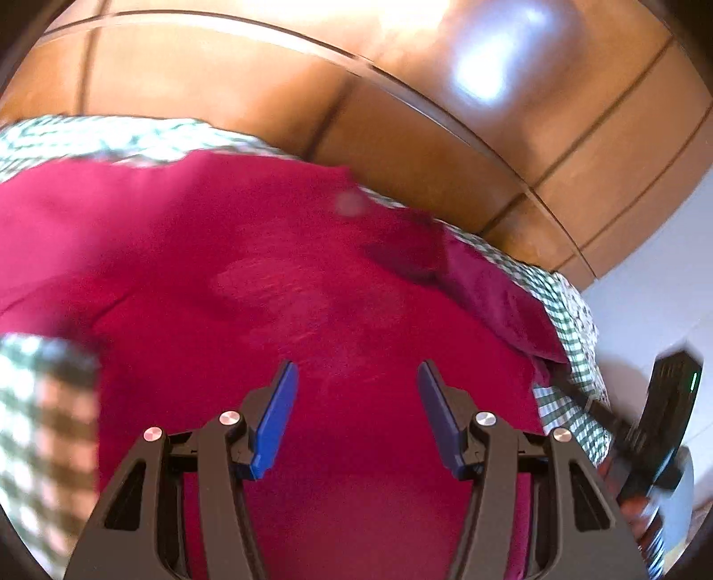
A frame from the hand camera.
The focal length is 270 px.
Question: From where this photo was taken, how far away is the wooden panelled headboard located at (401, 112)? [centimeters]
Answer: 31.7cm

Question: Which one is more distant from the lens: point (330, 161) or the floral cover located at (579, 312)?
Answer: the floral cover located at (579, 312)

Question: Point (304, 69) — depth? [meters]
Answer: 0.253m

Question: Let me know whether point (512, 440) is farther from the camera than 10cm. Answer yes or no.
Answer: no

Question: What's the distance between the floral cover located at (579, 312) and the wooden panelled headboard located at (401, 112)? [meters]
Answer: 0.760m

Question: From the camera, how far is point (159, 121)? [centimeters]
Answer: 19.7cm

